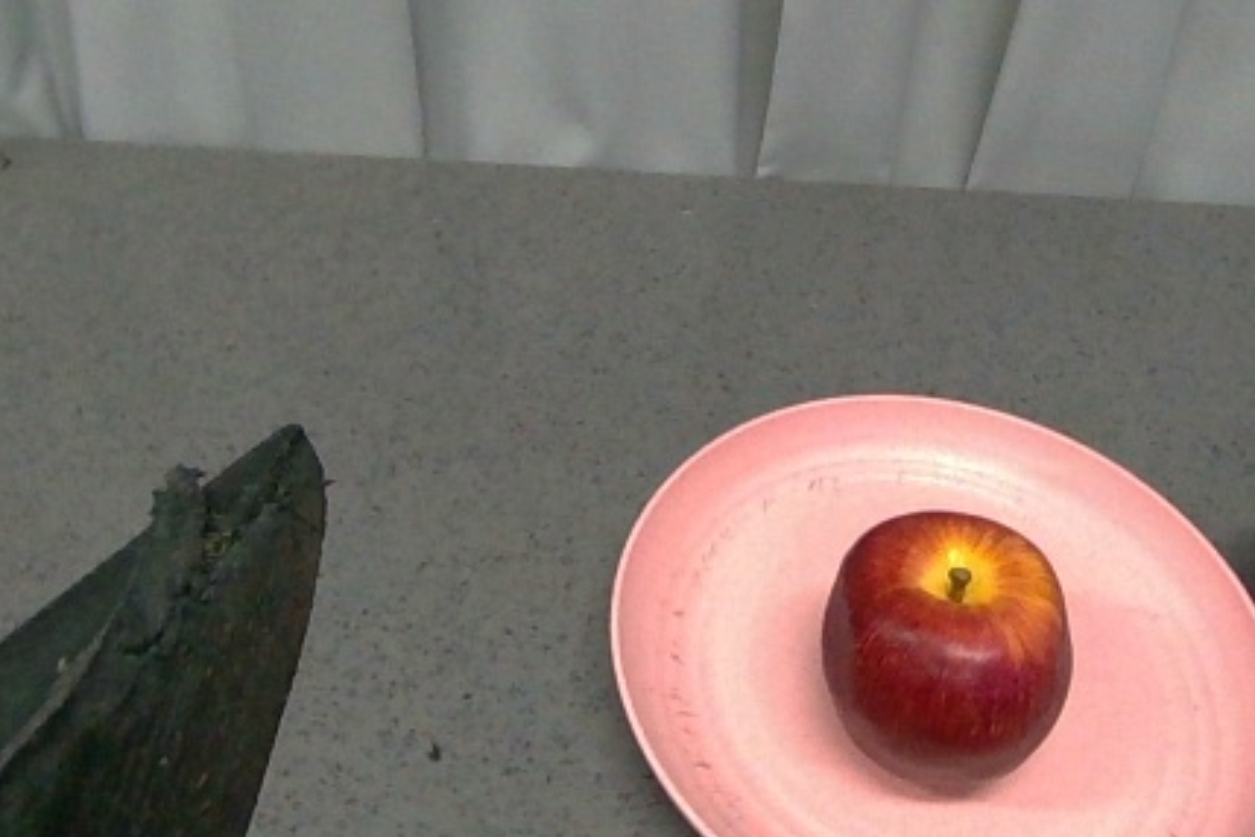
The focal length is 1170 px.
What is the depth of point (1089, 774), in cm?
38.2
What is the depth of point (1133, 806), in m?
0.374
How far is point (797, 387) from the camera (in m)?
0.548
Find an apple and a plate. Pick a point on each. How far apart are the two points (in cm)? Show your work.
Apple: pixel (946, 657), depth: about 33.6 cm
Plate: pixel (1142, 817), depth: about 37.0 cm
Offset across the image: about 9.5 cm
Depth offset = 37.0 - 33.6 = 3.4 cm
Distance = sqrt(offset across the image^2 + depth offset^2) = sqrt(9.5^2 + 3.4^2) = 10.1 cm
